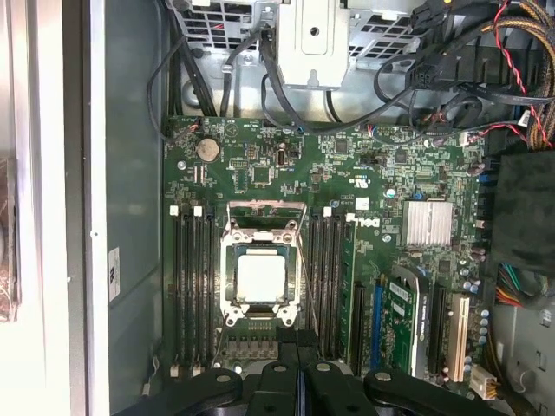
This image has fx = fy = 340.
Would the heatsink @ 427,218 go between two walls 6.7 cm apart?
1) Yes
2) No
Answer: 1) Yes
